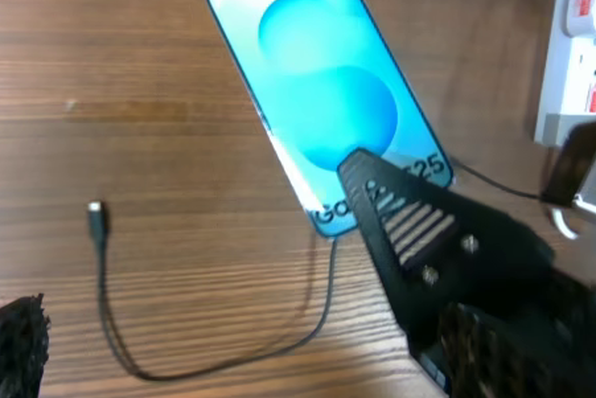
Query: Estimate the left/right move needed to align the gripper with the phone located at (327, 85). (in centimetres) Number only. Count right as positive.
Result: 4
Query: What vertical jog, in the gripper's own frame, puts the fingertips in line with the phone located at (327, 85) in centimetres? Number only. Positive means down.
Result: -2
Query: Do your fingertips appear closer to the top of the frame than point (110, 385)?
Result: yes
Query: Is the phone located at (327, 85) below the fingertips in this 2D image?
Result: no
